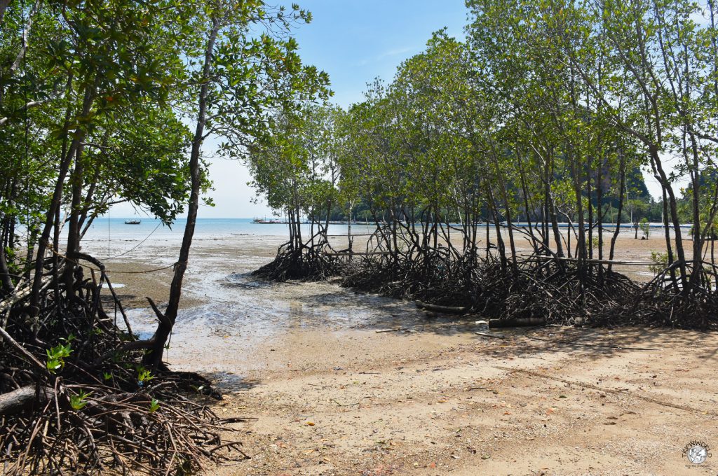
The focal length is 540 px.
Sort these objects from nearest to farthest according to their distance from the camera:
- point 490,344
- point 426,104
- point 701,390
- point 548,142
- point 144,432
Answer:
point 144,432 < point 701,390 < point 490,344 < point 548,142 < point 426,104

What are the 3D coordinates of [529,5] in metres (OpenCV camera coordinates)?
(3.30, -4.51, 10.38)

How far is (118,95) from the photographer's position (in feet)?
11.6

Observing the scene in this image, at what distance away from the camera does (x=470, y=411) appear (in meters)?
5.25

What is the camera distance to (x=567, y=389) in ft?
19.2

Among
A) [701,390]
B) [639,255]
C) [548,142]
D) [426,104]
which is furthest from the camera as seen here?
[639,255]

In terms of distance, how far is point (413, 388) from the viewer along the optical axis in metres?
6.22

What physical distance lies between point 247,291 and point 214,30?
37.2 ft

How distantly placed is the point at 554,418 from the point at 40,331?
512cm

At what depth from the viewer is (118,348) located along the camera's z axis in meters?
5.41

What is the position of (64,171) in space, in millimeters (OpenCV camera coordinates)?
(-2671, -602, 4871)

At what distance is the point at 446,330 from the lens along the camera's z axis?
10258 mm

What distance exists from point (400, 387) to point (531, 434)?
1.95 metres

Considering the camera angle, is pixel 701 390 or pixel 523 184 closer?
pixel 701 390

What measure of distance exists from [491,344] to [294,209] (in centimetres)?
1534

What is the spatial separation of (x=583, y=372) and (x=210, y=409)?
173 inches

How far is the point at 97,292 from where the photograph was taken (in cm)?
566

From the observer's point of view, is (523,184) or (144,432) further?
(523,184)

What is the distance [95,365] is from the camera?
477 centimetres

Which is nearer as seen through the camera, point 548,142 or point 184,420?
point 184,420

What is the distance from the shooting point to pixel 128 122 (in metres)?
6.08

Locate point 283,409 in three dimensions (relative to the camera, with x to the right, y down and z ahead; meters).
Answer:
(-0.78, 1.79, 5.57)

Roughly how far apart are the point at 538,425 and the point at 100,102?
14.4 ft
